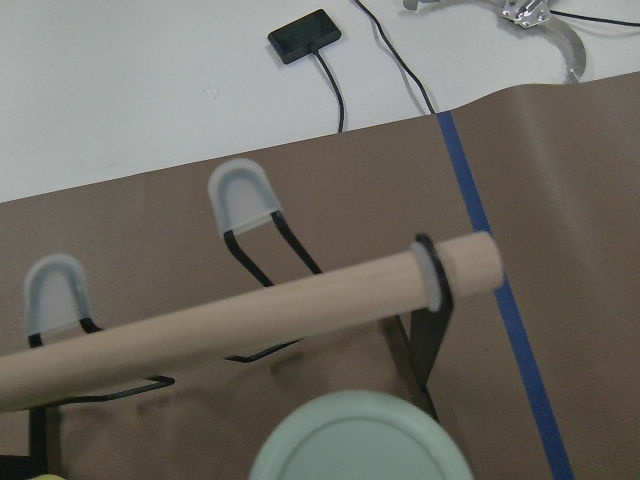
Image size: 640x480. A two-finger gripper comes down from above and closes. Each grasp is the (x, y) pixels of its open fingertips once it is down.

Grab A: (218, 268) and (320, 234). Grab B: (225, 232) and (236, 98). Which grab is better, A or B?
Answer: A

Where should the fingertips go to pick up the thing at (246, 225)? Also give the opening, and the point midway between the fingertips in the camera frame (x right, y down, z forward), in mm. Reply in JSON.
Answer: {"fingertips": [[210, 259], [316, 211]], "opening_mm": 43, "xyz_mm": [-21, -2, 173]}

